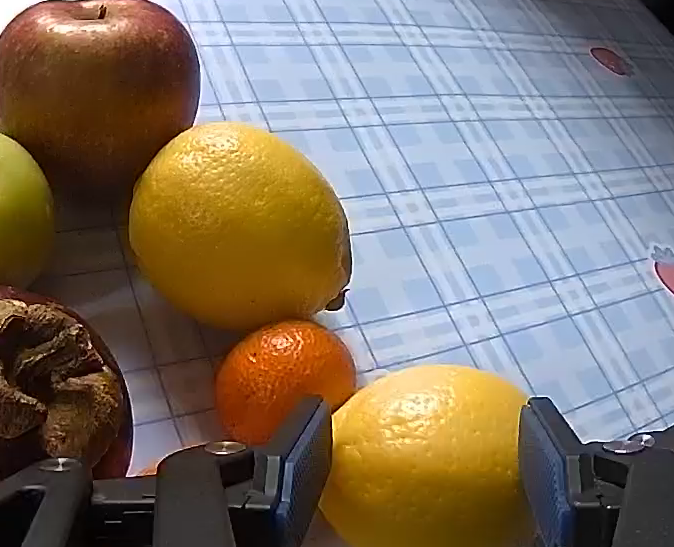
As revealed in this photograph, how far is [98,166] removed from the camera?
0.203 meters

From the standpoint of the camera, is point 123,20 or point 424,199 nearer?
point 123,20

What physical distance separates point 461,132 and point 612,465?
0.773 feet

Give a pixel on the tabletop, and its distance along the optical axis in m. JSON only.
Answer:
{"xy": [539, 162], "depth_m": 0.326}

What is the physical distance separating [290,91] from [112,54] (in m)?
0.114

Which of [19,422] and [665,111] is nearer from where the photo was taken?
[19,422]

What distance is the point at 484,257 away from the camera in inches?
10.97

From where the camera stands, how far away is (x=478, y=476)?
0.145 m

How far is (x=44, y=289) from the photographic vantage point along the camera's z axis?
0.210m

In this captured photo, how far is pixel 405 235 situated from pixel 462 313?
1.42 inches

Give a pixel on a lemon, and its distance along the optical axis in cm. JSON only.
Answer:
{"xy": [429, 472], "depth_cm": 14.5}

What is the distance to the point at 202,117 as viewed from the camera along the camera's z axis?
0.273 metres

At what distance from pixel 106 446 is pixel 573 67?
0.336 m

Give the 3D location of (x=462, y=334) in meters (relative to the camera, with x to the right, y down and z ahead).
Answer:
(0.043, 0.021, 0.254)

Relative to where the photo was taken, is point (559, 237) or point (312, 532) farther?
point (559, 237)

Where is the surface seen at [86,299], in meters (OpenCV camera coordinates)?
(-0.075, 0.008, 0.214)

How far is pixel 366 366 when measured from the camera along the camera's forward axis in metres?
0.234

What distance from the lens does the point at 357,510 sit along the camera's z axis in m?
0.150

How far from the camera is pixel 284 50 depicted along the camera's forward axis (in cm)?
31.1
